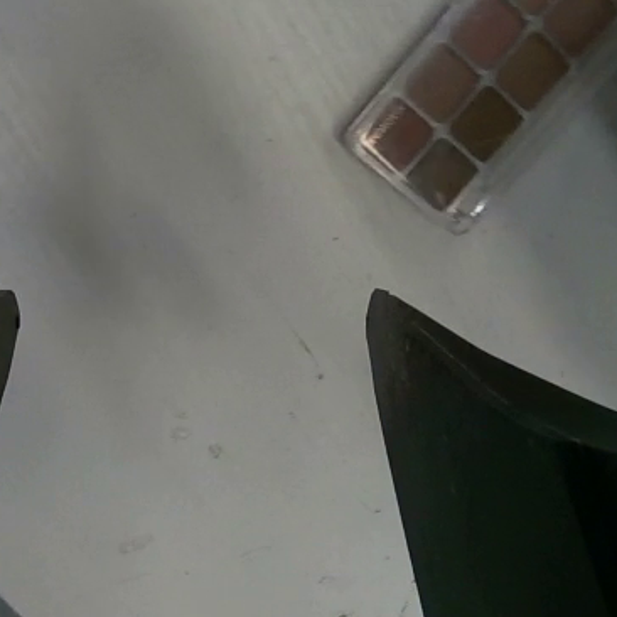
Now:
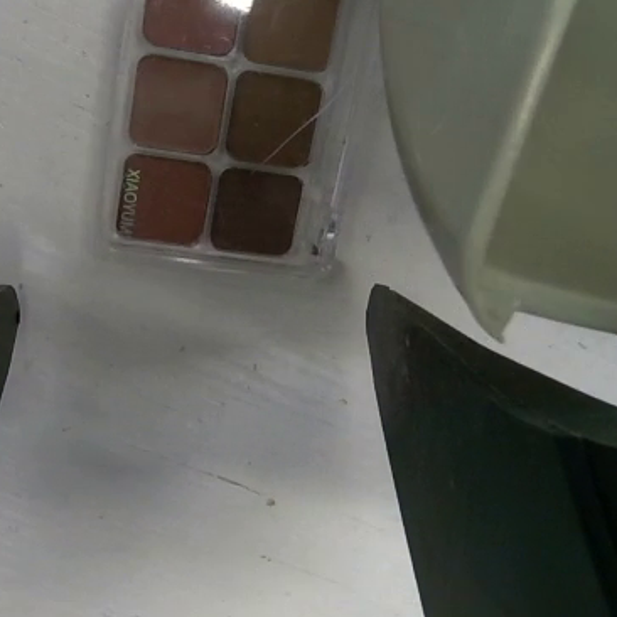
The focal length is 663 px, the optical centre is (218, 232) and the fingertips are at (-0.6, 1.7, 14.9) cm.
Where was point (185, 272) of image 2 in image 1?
[379, 187]
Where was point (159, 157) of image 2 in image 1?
[412, 109]
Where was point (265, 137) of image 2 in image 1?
[474, 132]
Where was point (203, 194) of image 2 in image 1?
[420, 145]
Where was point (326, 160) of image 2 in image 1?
[499, 166]
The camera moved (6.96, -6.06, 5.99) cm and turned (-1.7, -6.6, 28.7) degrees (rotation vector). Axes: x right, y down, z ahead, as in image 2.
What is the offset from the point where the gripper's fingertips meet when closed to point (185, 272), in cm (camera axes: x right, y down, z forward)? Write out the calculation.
Match in image 1: (379, 187)
Lens distortion: small
Without the rotation = (379, 187) rotated by (1.7, 6.6, -28.7) degrees = (412, 73)
Shift in x = 412 - 185 = 227 px
Pixels from centre = 412 - 218 = 194 px
Depth = (focal length · move right - pixels from centre · move ahead) / shift = (663 · 6.96 - 194 · 5.99) / 227 = (4614.48 - 1162.06) / 227 = 3452.42 / 227 = 15.2 cm
Right of the camera = (x - centre x) · depth / focal length = (185 - 218) · 15.2 / 663 = -0.8 cm
Down from the camera = (y - centre y) · depth / focal length = (272 - 232) · 15.2 / 663 = 0.9 cm
From the fingertips = (right, down, depth) - fingertips = (-0.8, 0.9, 15.2) - (-0.6, 1.7, 14.9) = (-0.2, -0.8, 0.3) cm
Between the fingers? maybe
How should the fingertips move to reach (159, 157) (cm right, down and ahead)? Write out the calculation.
Match in image 1: (412, 109)
Lens distortion: small
Without the rotation = (412, 109) rotated by (1.7, 6.6, -28.7) degrees = (404, -16)
Shift in x = 404 - 159 = 245 px
Pixels from centre = 404 - 218 = 186 px
Depth = (focal length · move right - pixels from centre · move ahead) / shift = (663 · 6.96 - 186 · 5.99) / 245 = (4614.48 - 1114.14) / 245 = 3500.34 / 245 = 14.3 cm
Right of the camera = (x - centre x) · depth / focal length = (159 - 218) · 14.3 / 663 = -1.3 cm
Down from the camera = (y - centre y) · depth / focal length = (157 - 232) · 14.3 / 663 = -1.6 cm
From the fingertips = (right, down, depth) - fingertips = (-1.3, -1.6, 14.3) - (-0.6, 1.7, 14.9) = (-0.7, -3.3, -0.6) cm
Between the fingers? no
